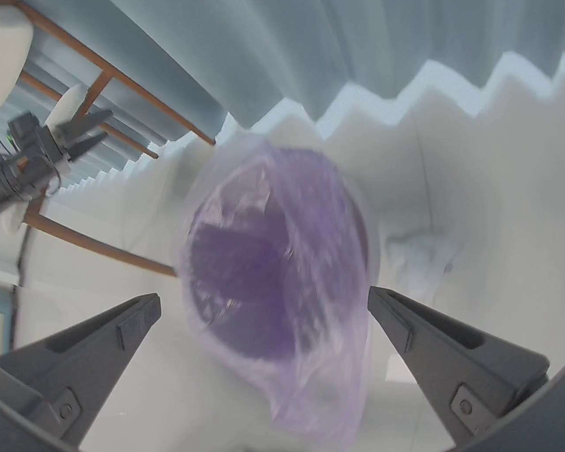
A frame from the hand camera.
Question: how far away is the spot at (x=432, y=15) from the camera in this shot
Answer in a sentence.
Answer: The z-distance from the camera to the spot at (x=432, y=15) is 27.4 cm.

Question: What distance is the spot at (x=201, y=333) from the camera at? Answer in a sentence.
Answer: The spot at (x=201, y=333) has a depth from the camera of 23.8 cm.

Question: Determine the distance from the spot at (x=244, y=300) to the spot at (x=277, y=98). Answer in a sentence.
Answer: The segment joining the spot at (x=244, y=300) and the spot at (x=277, y=98) has a length of 53.6 cm.

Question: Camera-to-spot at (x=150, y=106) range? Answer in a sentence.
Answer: From where the picture was taken, the spot at (x=150, y=106) is about 58.7 cm away.

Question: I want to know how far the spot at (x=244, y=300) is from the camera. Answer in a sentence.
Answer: From the viewpoint of this photo, the spot at (x=244, y=300) is 24.5 cm away.

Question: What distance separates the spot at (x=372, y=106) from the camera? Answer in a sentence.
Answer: The camera sees the spot at (x=372, y=106) at a depth of 47.1 cm.

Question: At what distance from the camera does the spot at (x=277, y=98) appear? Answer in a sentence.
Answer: Relative to the camera, the spot at (x=277, y=98) sits at a depth of 56.2 cm.

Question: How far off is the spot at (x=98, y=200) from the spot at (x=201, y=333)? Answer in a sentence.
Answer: From the spot at (x=201, y=333) to the spot at (x=98, y=200) it is 125.8 cm.

